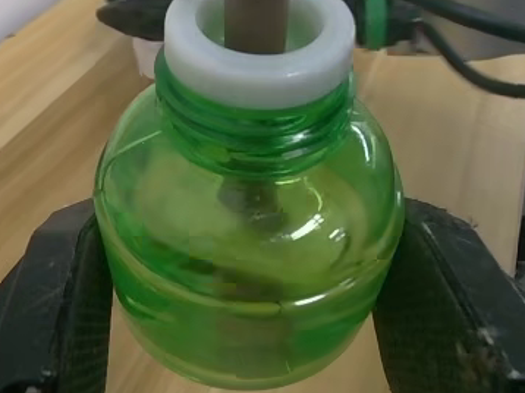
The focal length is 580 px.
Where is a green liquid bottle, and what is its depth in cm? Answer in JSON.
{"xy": [248, 255], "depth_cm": 6.9}
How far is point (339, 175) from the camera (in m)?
0.070
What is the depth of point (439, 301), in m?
0.068
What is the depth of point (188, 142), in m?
0.068
